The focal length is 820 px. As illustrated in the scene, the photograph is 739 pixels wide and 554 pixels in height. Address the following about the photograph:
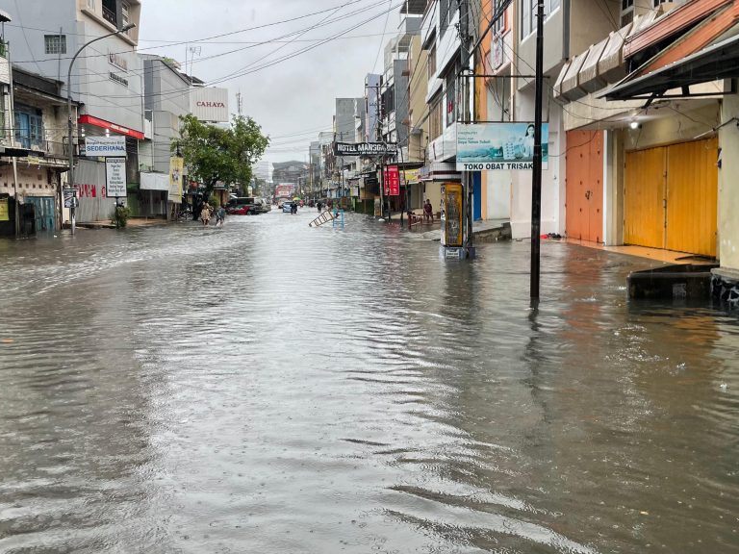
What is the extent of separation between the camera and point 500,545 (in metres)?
4.08

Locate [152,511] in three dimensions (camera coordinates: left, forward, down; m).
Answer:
(1.20, 4.53, 1.29)

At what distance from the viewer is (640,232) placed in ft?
74.7

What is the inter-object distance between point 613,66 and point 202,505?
12960 mm

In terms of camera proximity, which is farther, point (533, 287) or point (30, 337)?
point (533, 287)

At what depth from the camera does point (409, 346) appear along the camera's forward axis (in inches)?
378

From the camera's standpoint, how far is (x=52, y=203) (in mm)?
47646

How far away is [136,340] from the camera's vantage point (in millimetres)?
10137

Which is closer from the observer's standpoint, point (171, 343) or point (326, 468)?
point (326, 468)

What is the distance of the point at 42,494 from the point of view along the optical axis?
4.82 metres

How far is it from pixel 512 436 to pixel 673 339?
15.4ft

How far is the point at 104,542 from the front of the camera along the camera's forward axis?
13.5 ft

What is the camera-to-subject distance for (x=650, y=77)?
35.2 ft

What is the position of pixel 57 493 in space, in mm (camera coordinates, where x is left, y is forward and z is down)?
(1838, 4834, 1277)

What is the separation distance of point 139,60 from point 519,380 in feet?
212

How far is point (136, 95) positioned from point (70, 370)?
59.4m

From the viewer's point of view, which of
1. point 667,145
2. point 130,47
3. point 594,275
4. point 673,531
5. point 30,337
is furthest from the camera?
point 130,47

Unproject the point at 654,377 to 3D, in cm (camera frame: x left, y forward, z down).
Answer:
(-273, 779, 96)

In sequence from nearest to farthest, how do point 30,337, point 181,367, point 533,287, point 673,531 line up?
1. point 673,531
2. point 181,367
3. point 30,337
4. point 533,287

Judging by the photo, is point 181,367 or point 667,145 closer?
point 181,367

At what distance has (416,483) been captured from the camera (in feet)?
16.4

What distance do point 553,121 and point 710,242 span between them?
39.8ft

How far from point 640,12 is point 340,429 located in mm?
17055
